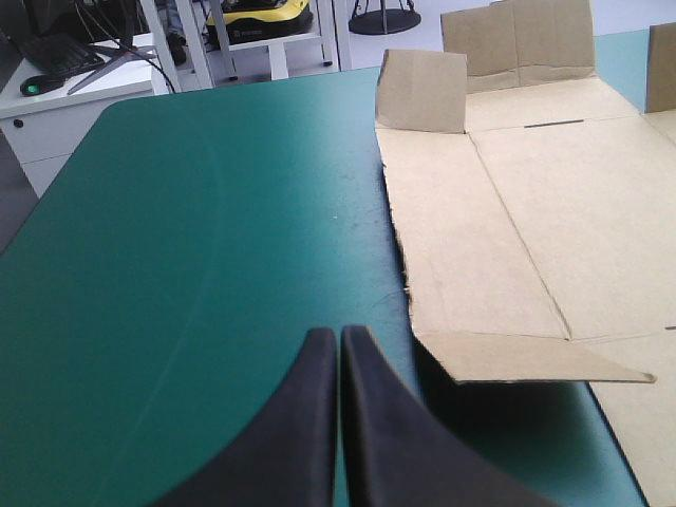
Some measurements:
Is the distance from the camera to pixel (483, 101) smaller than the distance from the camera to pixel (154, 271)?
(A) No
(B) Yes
(A) No
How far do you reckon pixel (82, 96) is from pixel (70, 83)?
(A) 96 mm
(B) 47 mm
(A) 96 mm
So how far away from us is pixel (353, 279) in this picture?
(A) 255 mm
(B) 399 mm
(B) 399 mm
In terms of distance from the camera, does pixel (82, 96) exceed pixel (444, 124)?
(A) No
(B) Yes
(B) Yes
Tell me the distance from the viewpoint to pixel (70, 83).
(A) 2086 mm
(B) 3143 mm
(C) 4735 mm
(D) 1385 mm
(D) 1385 mm
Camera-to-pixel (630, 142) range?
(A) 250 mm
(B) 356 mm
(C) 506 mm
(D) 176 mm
(C) 506 mm
